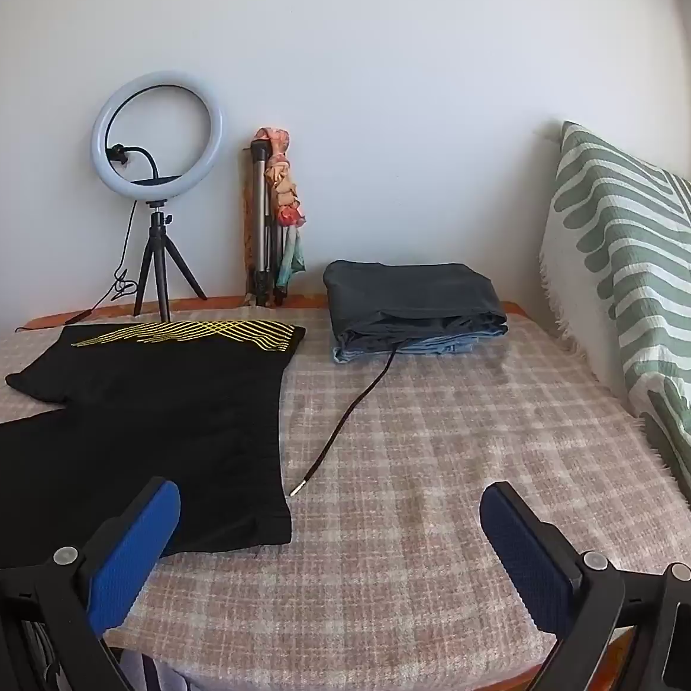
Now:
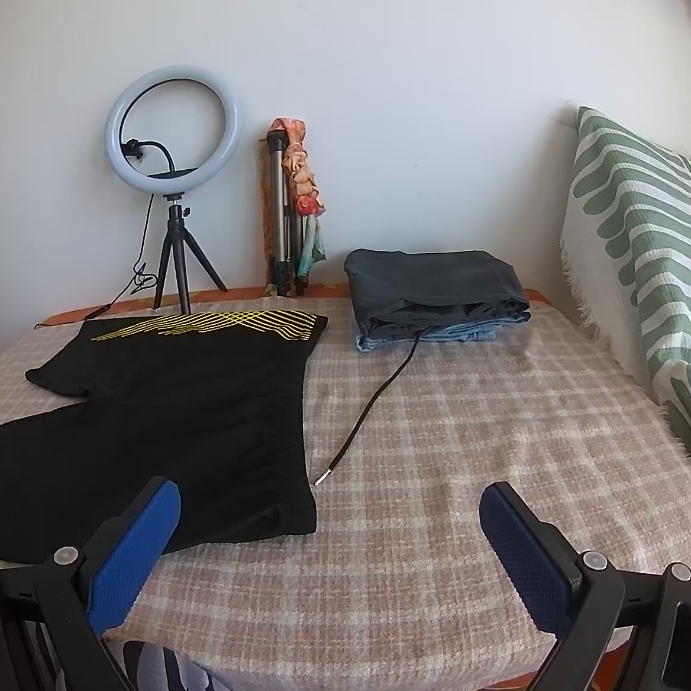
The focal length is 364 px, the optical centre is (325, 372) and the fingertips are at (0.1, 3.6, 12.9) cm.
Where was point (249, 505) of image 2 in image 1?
[226, 514]
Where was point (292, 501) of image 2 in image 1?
[268, 510]
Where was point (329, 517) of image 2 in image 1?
[304, 528]
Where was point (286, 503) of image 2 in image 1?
[263, 512]
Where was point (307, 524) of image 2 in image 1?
[282, 534]
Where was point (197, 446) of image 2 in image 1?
[175, 455]
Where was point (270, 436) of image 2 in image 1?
[247, 446]
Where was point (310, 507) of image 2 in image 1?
[286, 518]
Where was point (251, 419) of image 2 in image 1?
[228, 428]
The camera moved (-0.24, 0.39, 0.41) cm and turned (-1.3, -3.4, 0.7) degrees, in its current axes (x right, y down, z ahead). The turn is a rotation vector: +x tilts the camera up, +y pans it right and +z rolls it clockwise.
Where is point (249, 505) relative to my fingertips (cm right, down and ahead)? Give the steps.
In image 1: (226, 514)
Lens distortion: too large to triangulate
Depth by eye ≈ 27.3 cm
Right of the camera ≈ -6.1 cm
Down from the camera ≈ 10.6 cm
From the fingertips = (right, down, depth) - fingertips = (-6.1, 10.6, 27.3) - (0.1, 3.6, 12.9) = (-6.2, 7.0, 14.4) cm
Between the fingers? no
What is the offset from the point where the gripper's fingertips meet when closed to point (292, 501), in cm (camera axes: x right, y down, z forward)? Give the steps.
In image 1: (268, 510)
Lens distortion: small
Corrected for the turn = (268, 510) rotated by (1.3, 3.4, -0.7) degrees = (292, 500)
Parallax in y = 500 - 501 = -1 px, too small to triangulate
Depth by eye ≈ 27.3 cm
Right of the camera ≈ -2.6 cm
Down from the camera ≈ 10.1 cm
From the fingertips = (right, down, depth) - fingertips = (-2.6, 10.1, 27.3) - (0.1, 3.6, 12.9) = (-2.7, 6.5, 14.4) cm
Between the fingers? no
